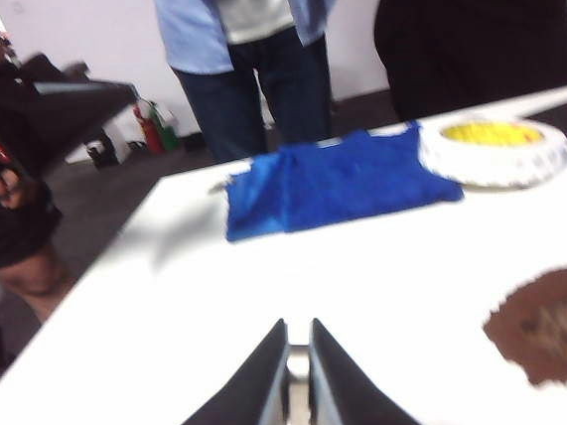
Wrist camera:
true distance the surface at (109, 423) to the surface at (135, 304)	114 mm
depth reading for the surface at (135, 304)	354 mm
depth reading for the surface at (313, 255)	350 mm
depth of the surface at (325, 49)	1057 mm
lens-to-surface at (453, 289) distance	281 mm
the surface at (547, 247) range from camera	298 mm
greater camera distance (the surface at (109, 423), the surface at (264, 353))	The surface at (109, 423)
Distance (the surface at (313, 255), the surface at (325, 49))	823 mm
